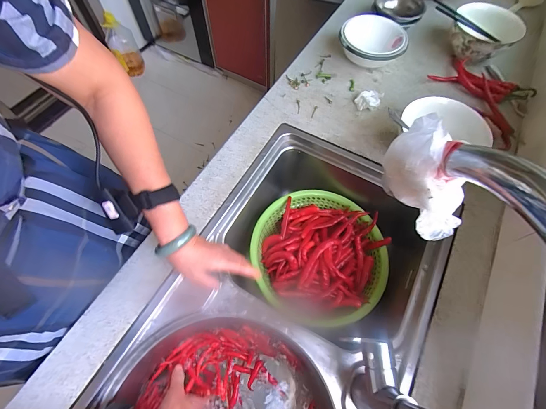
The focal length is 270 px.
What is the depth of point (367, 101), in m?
0.65
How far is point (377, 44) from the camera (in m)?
0.69
